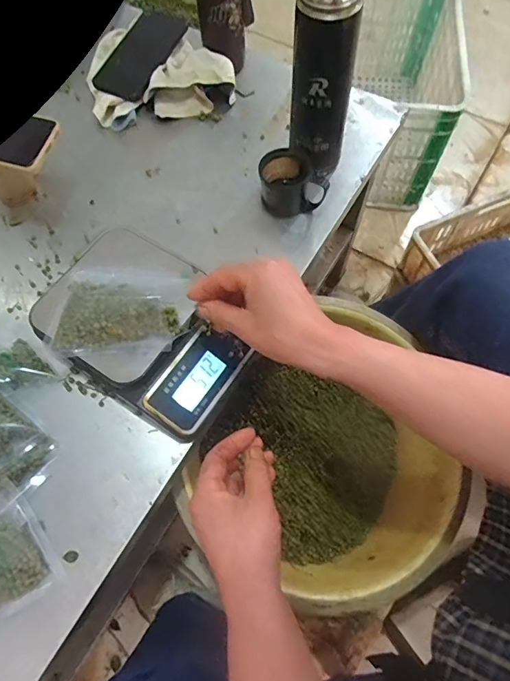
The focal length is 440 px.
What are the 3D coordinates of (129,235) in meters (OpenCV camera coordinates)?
(-0.138, -0.116, 0.480)

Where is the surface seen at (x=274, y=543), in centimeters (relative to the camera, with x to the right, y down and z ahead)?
(1.5, 14.9, 32.1)

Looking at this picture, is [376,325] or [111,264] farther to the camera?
[376,325]

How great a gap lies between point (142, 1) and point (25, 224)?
0.852m

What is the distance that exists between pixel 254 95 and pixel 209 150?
12.5cm

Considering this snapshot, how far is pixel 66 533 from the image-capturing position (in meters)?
0.400

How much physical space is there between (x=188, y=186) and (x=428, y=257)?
17.68 inches

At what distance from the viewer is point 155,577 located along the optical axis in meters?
0.760

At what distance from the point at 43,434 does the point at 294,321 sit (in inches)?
11.10

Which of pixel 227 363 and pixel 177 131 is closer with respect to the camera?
pixel 227 363

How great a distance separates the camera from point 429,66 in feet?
4.085

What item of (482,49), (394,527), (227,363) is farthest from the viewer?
(482,49)

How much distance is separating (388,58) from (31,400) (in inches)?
58.44

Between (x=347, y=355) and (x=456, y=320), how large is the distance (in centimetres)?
22.0

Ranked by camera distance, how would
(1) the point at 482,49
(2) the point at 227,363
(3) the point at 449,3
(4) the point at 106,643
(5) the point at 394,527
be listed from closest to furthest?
(2) the point at 227,363 < (5) the point at 394,527 < (4) the point at 106,643 < (3) the point at 449,3 < (1) the point at 482,49

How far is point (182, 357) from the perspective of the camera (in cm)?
44.0

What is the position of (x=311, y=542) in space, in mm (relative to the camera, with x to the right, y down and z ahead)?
(74, 264, 570)

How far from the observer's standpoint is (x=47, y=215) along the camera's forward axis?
57.3 cm

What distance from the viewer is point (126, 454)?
43.3 centimetres

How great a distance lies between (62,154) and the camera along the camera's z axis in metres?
0.616

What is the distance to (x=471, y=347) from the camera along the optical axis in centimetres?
49.2

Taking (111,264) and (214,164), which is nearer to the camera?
(111,264)

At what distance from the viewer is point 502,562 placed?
1.469ft
